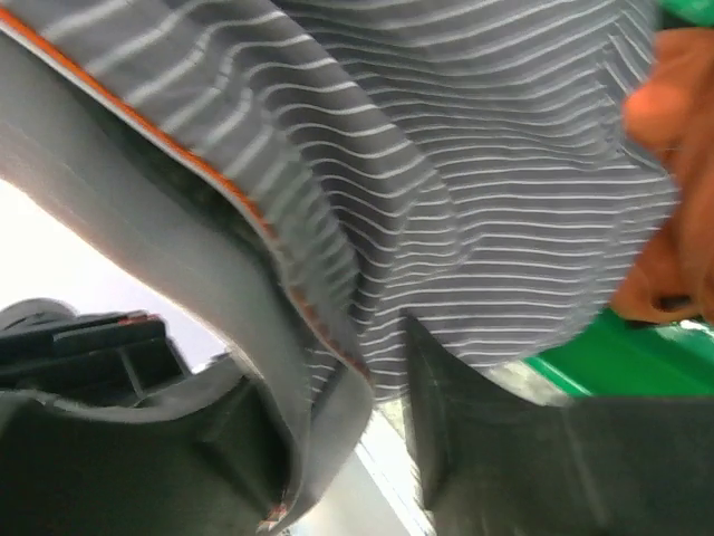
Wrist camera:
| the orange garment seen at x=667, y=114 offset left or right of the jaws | right: 14.6 cm |
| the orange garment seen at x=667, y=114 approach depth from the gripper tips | 10.4 cm |
